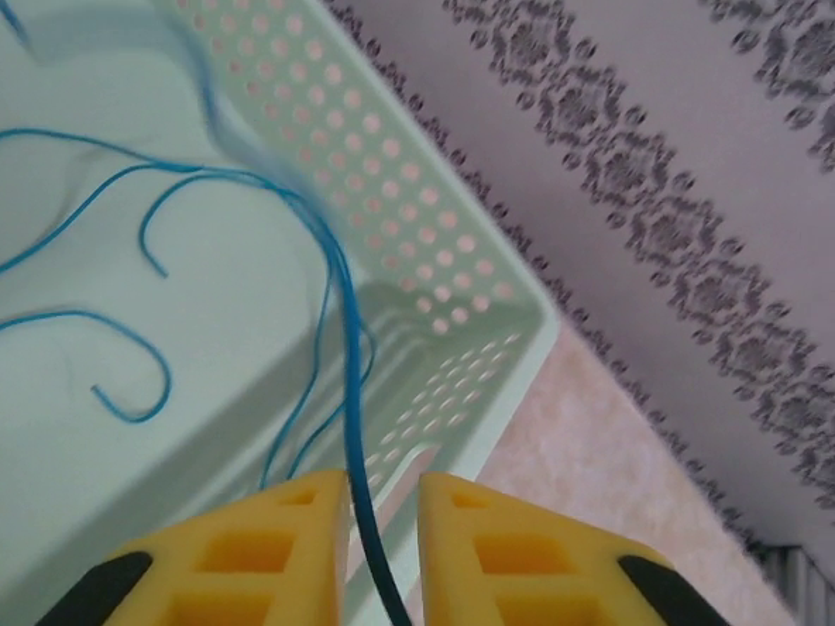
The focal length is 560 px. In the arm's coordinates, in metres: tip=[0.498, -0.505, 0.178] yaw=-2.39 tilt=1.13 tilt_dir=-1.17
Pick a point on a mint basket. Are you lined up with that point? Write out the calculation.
Mint basket: at (404, 234)
Where the gripper would land if lowered vertically: (139, 570)
Gap right in the image ≈ 0.084 m
Gap up in the image ≈ 0.158 m
Image right, in the arm's axes = (cos(yaw), sin(yaw)) = (cos(-2.39), sin(-2.39)) = (-0.731, -0.683)
Image up, in the arm's axes = (-sin(yaw), cos(yaw)) = (0.683, -0.731)
Move = gap right × image right + gap up × image up = 0.084 × (-0.731, -0.683) + 0.158 × (0.683, -0.731) = (0.047, -0.173) m
Goal = tip + move = (0.498, -0.505) + (0.047, -0.173) = (0.545, -0.678) m
Length of the move = √(0.047² + (-0.173)²) = 0.179 m
Lined up (within 0.02 m)? 0.179 ≥ 0.02, so no
